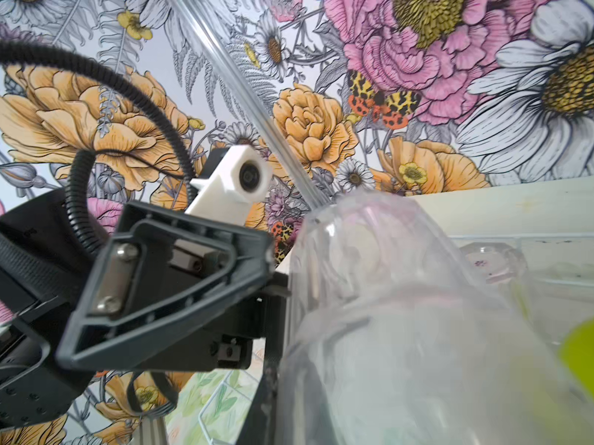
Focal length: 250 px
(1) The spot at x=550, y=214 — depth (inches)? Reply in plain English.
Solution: The camera is 14.5 inches from the spot at x=550, y=214.
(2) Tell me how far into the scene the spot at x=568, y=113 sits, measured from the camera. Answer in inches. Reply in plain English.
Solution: Depth: 14.5 inches.
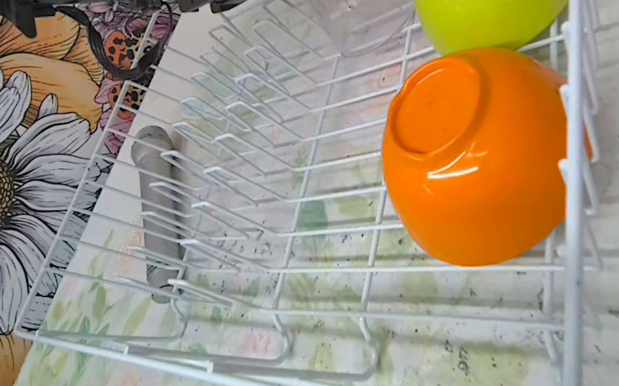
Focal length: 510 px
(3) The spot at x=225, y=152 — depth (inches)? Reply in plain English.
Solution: The camera is 22.1 inches from the spot at x=225, y=152.
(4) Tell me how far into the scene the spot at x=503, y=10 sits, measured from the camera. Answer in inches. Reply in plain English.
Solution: Depth: 10.9 inches.
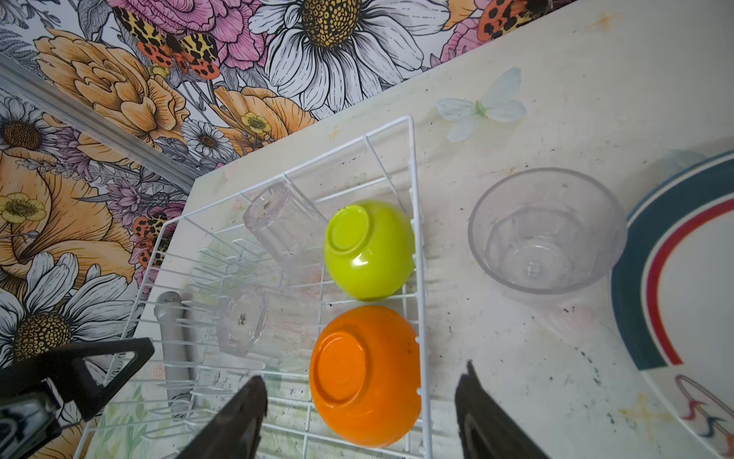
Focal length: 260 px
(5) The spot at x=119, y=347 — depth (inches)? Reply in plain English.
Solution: The camera is 9.0 inches from the spot at x=119, y=347.
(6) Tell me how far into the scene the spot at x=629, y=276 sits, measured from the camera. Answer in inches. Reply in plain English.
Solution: Depth: 6.8 inches.
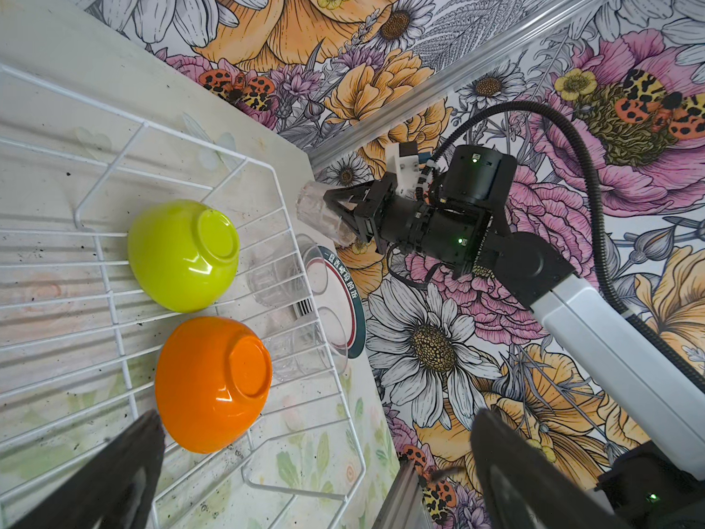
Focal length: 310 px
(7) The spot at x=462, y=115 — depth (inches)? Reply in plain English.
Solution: The camera is 28.5 inches from the spot at x=462, y=115.
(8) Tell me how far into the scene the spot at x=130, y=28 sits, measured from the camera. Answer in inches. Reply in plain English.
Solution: Depth: 15.0 inches.
